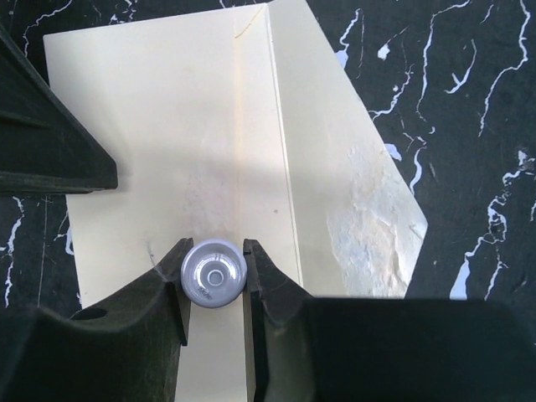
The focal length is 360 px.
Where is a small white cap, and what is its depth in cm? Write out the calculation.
Pixel: (214, 263)
Opposite edges: (213, 239), (213, 307)
Span in pixels = 307 − 239 = 68 px
Actual span ≈ 2.1 cm
Distance from the camera = focal length × actual span / span in pixels = 360 × 2.1 / 68 = 11.1 cm
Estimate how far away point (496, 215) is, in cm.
17.6
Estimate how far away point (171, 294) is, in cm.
9.5
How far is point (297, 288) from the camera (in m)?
0.093
